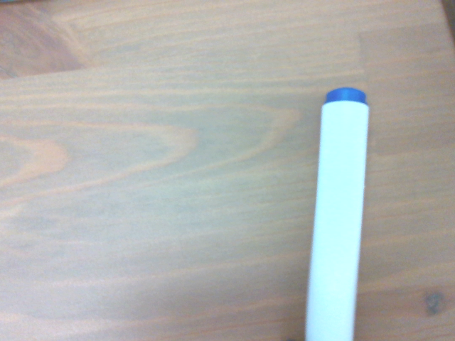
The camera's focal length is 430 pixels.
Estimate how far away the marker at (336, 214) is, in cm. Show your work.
True size: about 1.6 cm
Opposite edges: (315, 213), (361, 217)
Apparent size = sqrt((361 - 315)^2 + (217 - 213)^2) = 46 px
Depth = focal length * true size / apparent size = 430 * 1.6 / 46 = 15.0 cm
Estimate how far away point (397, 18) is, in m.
0.173
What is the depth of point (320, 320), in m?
0.143
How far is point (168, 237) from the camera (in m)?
0.157
